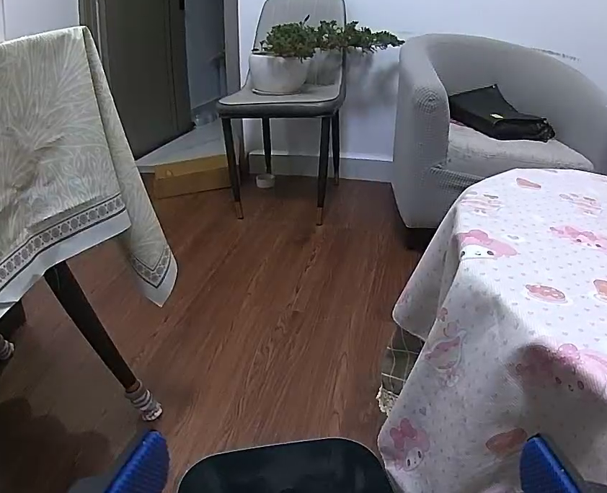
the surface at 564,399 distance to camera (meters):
0.2
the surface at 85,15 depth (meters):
1.9
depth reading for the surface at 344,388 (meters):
0.9
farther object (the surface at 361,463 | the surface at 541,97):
surface at 541,97
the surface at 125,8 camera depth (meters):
2.1
